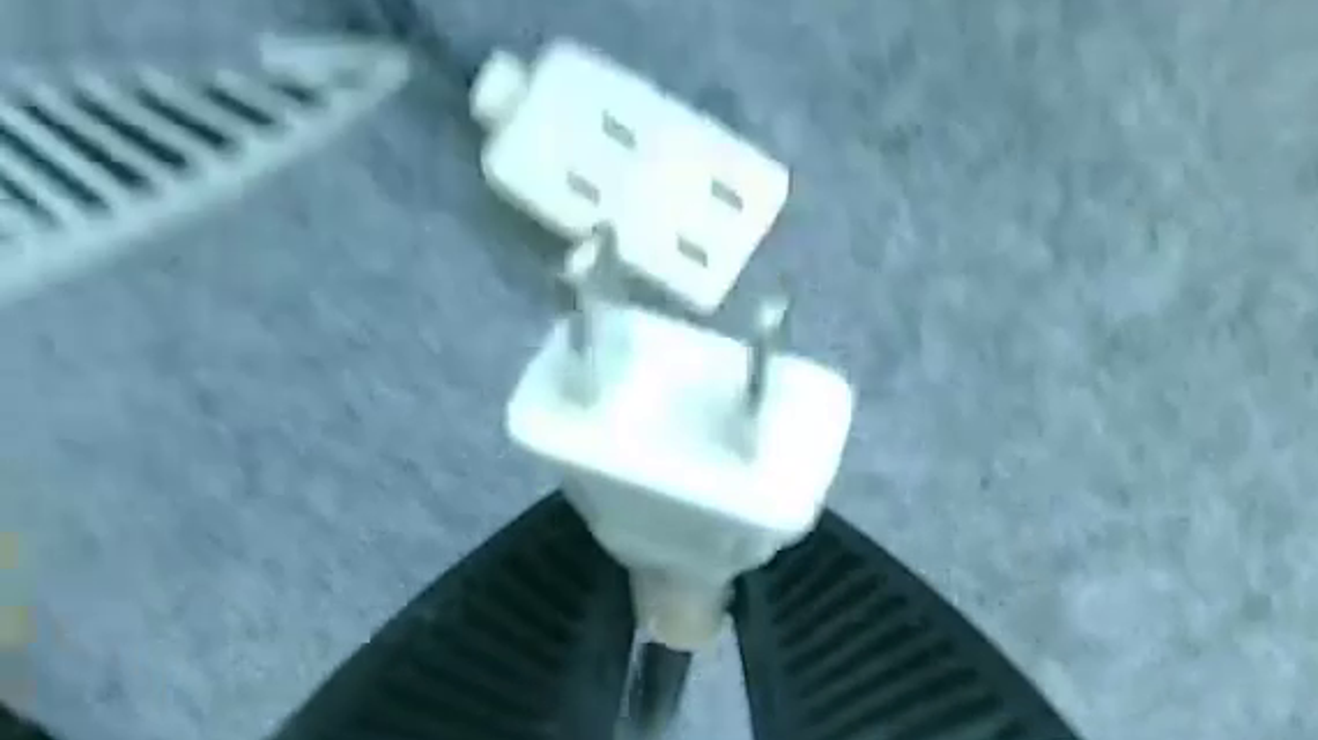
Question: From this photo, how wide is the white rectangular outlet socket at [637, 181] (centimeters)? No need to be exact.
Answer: about 3 cm

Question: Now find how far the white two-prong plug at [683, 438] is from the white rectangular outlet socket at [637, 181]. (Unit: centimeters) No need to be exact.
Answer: about 9 cm

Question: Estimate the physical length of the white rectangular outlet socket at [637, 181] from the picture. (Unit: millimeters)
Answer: about 60 mm

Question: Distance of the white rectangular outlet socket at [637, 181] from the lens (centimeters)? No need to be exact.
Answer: about 19 cm

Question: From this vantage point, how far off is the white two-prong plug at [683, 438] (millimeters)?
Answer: about 98 mm

